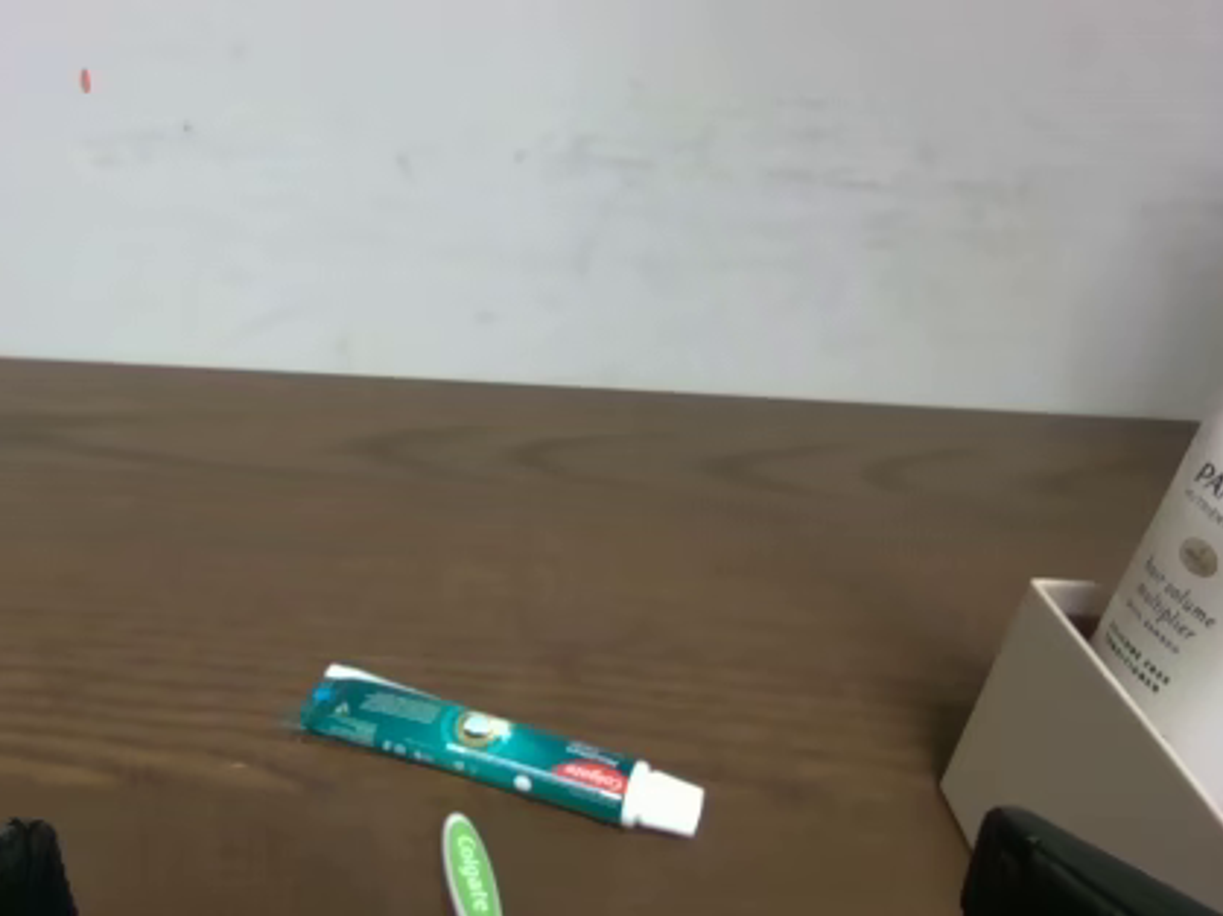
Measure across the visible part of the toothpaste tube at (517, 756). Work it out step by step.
True size ≈ 14.0 cm
Edge pixels: (313, 695), (699, 811)
Apparent size = √((699 − 313)² + (811 − 695)²) = 403 px
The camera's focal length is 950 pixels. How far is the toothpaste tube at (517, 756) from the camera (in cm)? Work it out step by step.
Distance from the camera = focal length × true size / apparent size = 950 × 14.0 / 403 = 33.0 cm
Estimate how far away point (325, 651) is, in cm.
37.9
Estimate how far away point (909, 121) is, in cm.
54.0
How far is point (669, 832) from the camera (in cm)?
31.2
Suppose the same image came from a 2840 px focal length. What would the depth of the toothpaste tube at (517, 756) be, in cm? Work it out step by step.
Distance from the camera = focal length × true size / apparent size = 2840 × 14.0 / 403 = 98.7 cm
